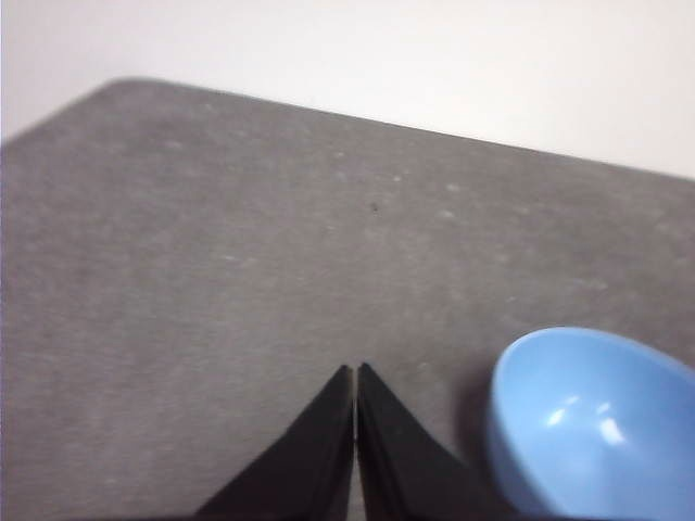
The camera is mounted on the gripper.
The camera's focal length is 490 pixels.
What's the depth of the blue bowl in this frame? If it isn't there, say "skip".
11.0 inches
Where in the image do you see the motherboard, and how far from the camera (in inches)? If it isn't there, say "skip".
skip
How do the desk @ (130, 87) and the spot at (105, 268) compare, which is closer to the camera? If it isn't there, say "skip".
The spot at (105, 268)
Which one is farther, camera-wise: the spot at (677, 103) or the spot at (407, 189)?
The spot at (677, 103)
